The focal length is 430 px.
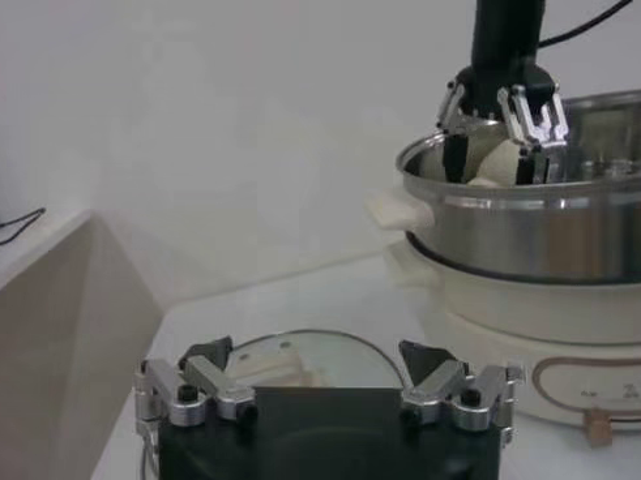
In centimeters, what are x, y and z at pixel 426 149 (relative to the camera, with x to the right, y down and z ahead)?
(11.6, -10.0, 48.0)

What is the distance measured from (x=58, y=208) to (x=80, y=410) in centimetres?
40.3

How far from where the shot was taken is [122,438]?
18.29 inches

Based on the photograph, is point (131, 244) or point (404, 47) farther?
point (131, 244)

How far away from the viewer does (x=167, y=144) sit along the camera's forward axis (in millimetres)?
649

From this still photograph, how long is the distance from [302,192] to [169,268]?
0.261m

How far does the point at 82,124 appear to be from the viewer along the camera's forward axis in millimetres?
628

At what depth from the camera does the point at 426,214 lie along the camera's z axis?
362mm

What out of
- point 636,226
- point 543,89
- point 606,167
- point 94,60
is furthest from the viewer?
point 94,60

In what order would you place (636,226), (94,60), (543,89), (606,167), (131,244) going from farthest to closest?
(131,244)
(94,60)
(606,167)
(543,89)
(636,226)

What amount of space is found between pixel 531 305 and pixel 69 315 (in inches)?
28.62

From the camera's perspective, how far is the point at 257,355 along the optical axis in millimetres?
536

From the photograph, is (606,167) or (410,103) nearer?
(606,167)

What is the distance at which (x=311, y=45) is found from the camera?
0.616 m

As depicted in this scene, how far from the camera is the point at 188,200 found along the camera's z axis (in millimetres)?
682

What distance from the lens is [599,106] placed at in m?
0.469

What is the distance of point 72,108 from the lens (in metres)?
0.619

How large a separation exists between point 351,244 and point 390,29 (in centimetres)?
33.3

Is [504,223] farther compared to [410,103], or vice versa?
[410,103]

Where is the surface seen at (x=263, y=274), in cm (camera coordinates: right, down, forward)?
(-10.0, 6.0, 73.7)

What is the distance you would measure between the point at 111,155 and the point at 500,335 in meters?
0.590

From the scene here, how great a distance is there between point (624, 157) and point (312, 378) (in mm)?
411

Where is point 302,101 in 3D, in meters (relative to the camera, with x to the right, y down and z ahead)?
(-0.028, -0.208, 0.643)
